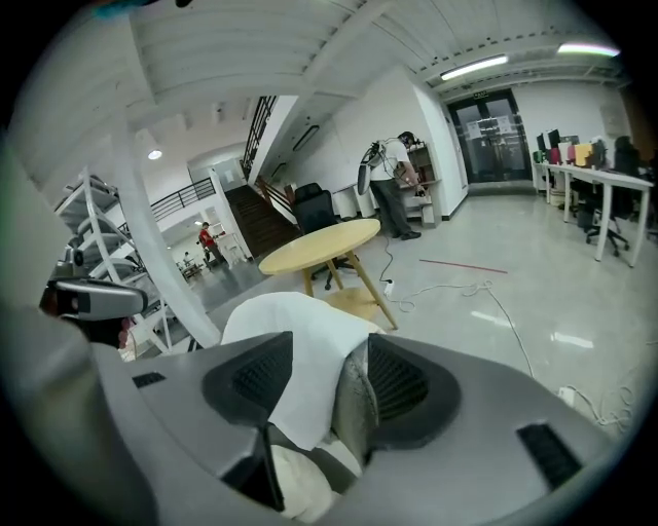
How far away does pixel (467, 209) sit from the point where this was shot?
7.7 ft
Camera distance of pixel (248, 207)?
15.8 ft
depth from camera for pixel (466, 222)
6.2 ft
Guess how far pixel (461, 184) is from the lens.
8.6 ft
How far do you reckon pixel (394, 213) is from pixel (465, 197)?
9.2 ft
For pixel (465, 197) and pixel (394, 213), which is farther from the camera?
pixel (465, 197)
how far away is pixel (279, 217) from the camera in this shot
14.5 ft
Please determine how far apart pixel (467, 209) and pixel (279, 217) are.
15.3 ft
